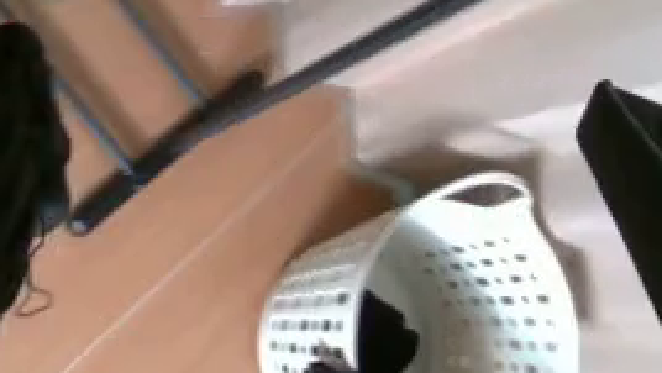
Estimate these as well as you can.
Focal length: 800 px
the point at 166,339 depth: 1207 millimeters
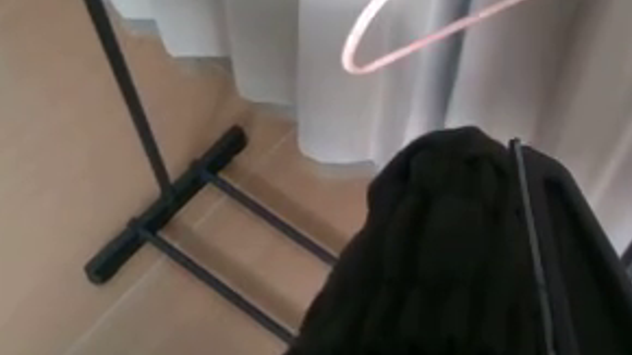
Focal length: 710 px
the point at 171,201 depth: 1384 millimeters
